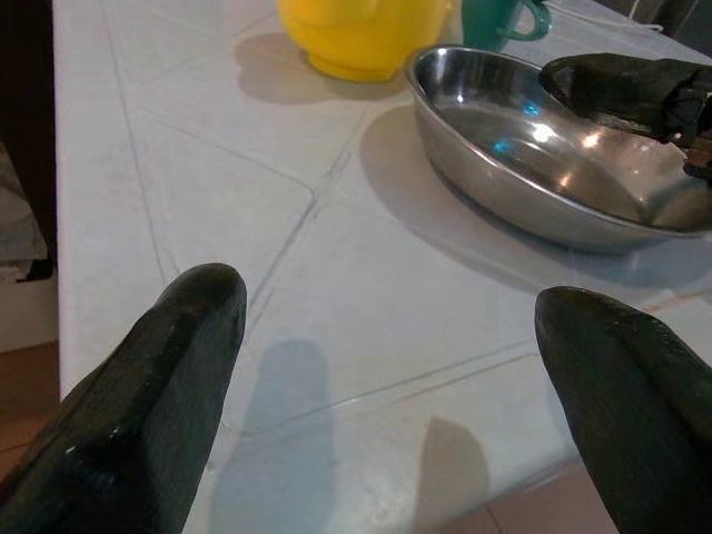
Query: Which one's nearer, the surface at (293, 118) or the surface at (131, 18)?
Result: the surface at (293, 118)
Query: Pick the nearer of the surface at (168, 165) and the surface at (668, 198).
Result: the surface at (168, 165)
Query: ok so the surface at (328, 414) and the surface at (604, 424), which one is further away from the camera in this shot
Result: the surface at (328, 414)
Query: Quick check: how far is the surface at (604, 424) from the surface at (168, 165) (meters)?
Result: approximately 0.184 m
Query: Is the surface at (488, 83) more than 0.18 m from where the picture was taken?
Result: yes
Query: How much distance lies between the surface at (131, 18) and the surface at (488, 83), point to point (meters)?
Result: approximately 0.235 m
